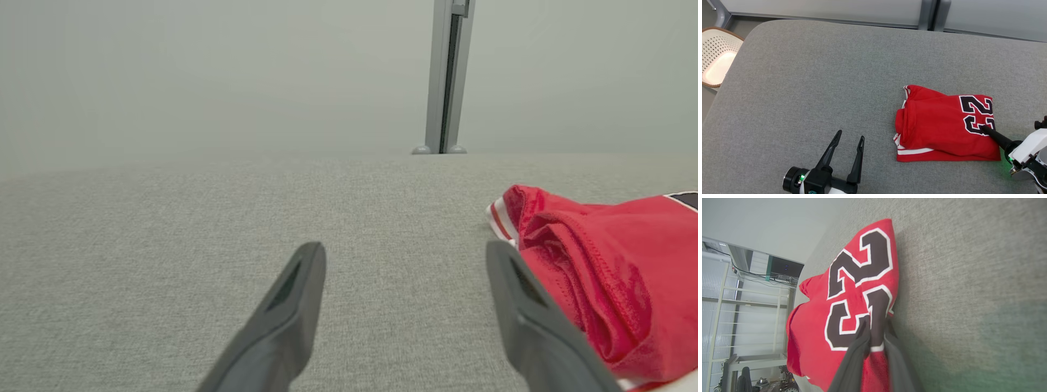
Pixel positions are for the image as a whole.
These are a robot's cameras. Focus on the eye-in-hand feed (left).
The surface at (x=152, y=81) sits 0.737 m from the camera.
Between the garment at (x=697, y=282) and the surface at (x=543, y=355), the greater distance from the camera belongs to the garment at (x=697, y=282).
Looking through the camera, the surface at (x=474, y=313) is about 0.217 m away.
